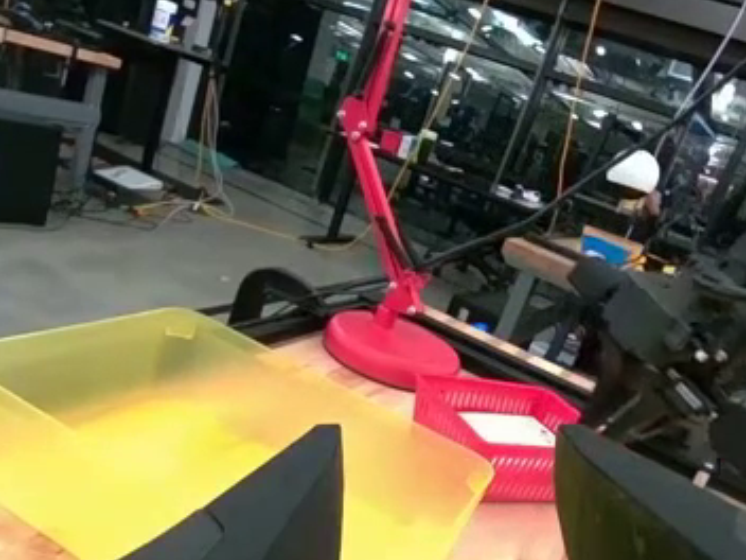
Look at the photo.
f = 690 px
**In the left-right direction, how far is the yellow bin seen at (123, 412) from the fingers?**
Left by 18.5 cm.

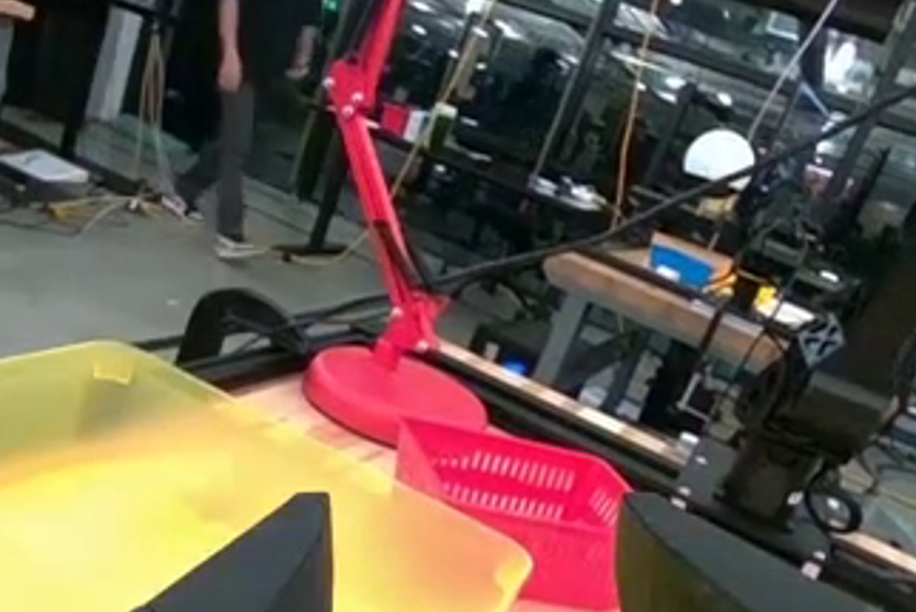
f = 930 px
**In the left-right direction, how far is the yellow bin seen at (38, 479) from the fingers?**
Left by 18.6 cm.

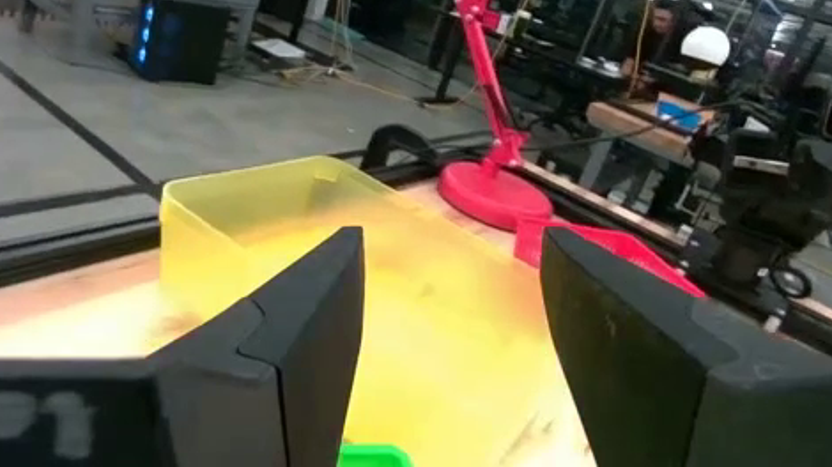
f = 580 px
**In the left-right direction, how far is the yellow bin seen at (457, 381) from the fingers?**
Right by 2.5 cm.

